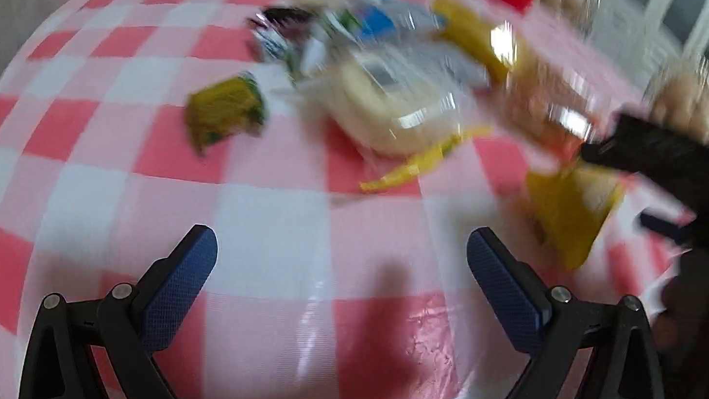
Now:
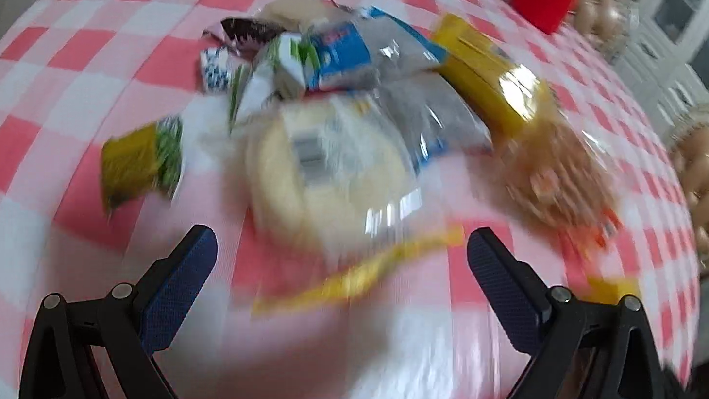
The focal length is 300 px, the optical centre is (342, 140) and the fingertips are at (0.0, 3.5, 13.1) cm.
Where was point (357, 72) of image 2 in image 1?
[385, 35]
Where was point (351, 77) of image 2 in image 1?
[381, 39]
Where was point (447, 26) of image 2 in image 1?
[441, 4]
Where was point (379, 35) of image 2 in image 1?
[395, 9]
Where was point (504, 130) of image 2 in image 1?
[497, 75]
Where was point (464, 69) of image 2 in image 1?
[461, 32]
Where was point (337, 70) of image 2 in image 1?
[370, 34]
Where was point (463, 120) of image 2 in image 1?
[468, 66]
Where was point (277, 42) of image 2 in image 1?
[324, 15]
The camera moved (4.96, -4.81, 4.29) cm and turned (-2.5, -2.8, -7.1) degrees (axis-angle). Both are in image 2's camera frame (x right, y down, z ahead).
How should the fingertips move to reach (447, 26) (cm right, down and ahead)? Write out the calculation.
Same point in image 1: (441, 4)
Lens distortion: too large to triangulate
Estimated depth ≈ 23.5 cm
Right of the camera ≈ 9.1 cm
Down from the camera ≈ -9.9 cm
From the fingertips = (right, down, depth) − fingertips = (9.1, -9.9, 23.5) − (0.0, 3.5, 13.1) = (9.1, -13.4, 10.4) cm
Between the fingers? no
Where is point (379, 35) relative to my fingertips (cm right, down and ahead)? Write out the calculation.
Same point in image 1: (395, 9)
Lens distortion: too large to triangulate
Estimated depth ≈ 20.0 cm
Right of the camera ≈ 2.6 cm
Down from the camera ≈ -7.3 cm
From the fingertips = (right, down, depth) − fingertips = (2.6, -7.3, 20.0) − (0.0, 3.5, 13.1) = (2.6, -10.8, 6.9) cm
Between the fingers? no
